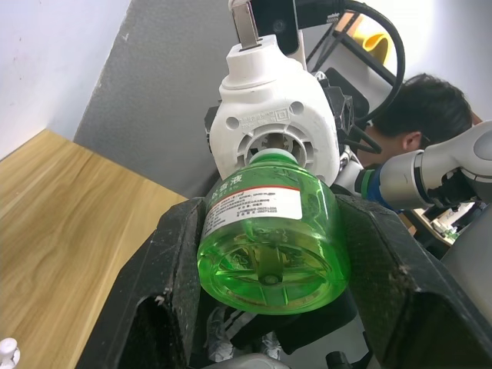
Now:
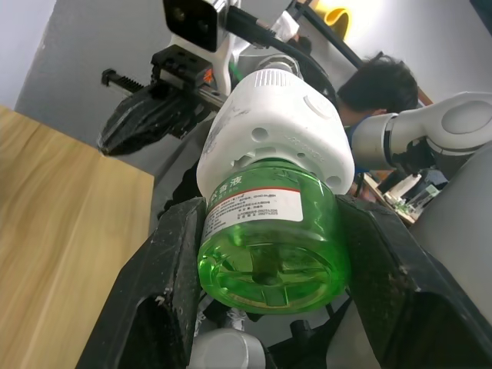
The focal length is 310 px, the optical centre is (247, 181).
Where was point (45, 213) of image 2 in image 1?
[93, 233]
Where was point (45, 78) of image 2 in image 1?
[100, 113]
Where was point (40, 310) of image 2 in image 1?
[84, 322]
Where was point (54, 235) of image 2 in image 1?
[99, 253]
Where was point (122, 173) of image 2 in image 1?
[163, 197]
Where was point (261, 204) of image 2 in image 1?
moved
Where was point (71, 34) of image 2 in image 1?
[123, 74]
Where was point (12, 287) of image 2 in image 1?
[62, 299]
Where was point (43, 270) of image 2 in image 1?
[88, 285]
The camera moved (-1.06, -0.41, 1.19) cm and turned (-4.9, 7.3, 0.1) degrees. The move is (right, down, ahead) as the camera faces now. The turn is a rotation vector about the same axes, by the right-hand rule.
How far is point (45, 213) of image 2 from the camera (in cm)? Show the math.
Same point in image 1: (93, 233)
Lens distortion: small
With the camera's turn undone = (93, 233) rotated by (4.9, -7.3, -0.1) degrees = (42, 209)
Parallax in y = 209 − 213 = -4 px, too small to triangulate
Depth by eye ≈ 38.8 cm
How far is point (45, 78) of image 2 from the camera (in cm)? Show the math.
Same point in image 1: (100, 113)
Lens distortion: small
With the camera's turn undone = (100, 113) rotated by (4.9, -7.3, -0.1) degrees = (44, 79)
Parallax in x = 44 − 45 = -1 px, too small to triangulate
Depth by eye ≈ 65.8 cm
